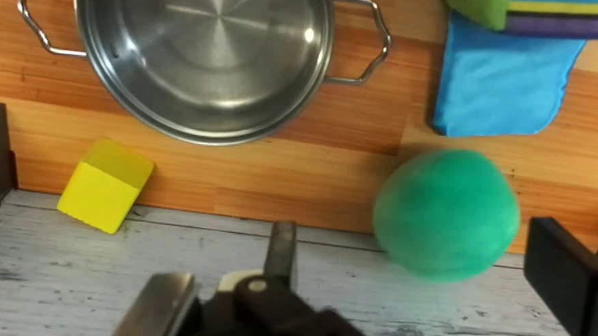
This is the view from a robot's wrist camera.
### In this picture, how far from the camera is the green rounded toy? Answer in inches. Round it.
9

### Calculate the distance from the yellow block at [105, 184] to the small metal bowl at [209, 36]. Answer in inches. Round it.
3

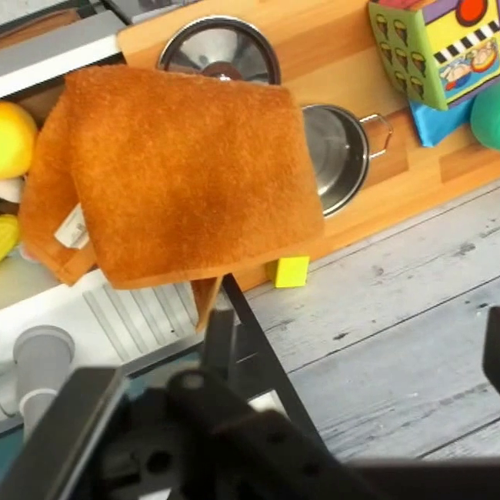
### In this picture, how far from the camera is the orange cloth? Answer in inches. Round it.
16

